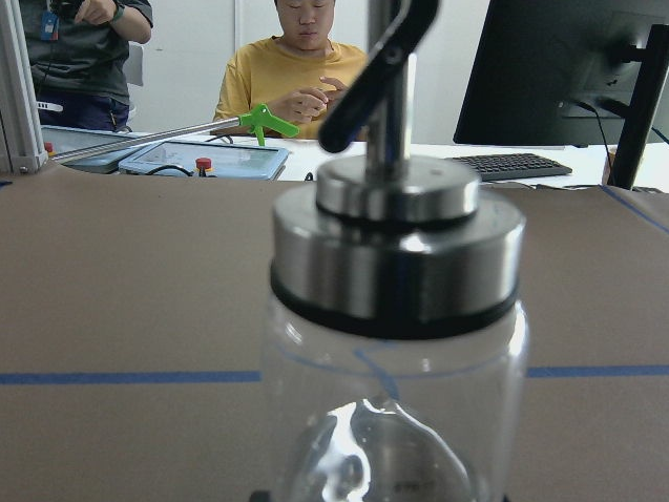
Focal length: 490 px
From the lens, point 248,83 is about 145.1 centimetres away.
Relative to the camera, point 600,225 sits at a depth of 59.4 centimetres.
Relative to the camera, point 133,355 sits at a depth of 31.7 centimetres.
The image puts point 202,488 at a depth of 23.3 centimetres.
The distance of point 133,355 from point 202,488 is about 11.7 centimetres.
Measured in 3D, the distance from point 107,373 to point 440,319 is 20.4 centimetres.
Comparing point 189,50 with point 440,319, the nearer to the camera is point 440,319.
